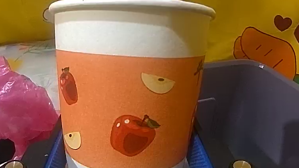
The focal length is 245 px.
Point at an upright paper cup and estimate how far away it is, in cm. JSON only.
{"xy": [128, 103], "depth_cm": 7.7}
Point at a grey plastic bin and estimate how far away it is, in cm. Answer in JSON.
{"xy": [286, 115], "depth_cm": 30.6}
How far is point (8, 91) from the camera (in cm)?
15.1
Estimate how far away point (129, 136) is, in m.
0.078
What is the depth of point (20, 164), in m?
0.076
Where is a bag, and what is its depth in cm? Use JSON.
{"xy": [9, 107], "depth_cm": 15.2}
